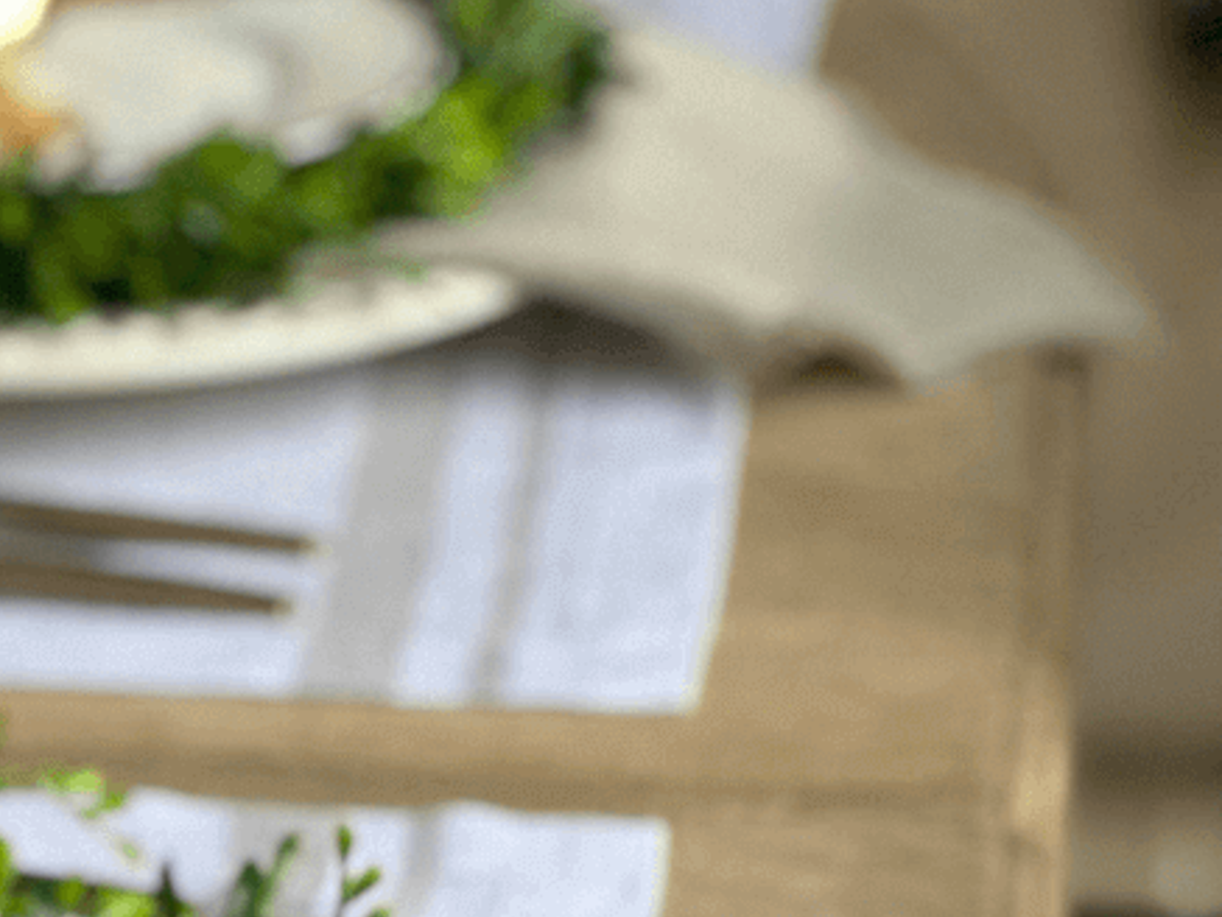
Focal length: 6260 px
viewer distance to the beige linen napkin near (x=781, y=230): 1.47 meters
